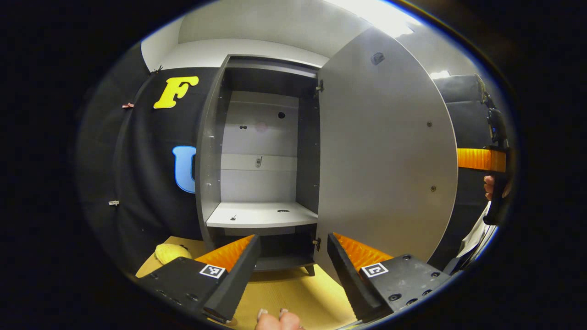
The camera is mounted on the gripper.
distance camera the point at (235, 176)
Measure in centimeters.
61.4

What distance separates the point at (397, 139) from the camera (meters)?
0.204

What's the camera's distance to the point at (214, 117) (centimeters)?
41.2

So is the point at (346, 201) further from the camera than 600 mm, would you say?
no

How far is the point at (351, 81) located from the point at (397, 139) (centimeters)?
21.4

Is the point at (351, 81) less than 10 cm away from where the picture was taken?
no

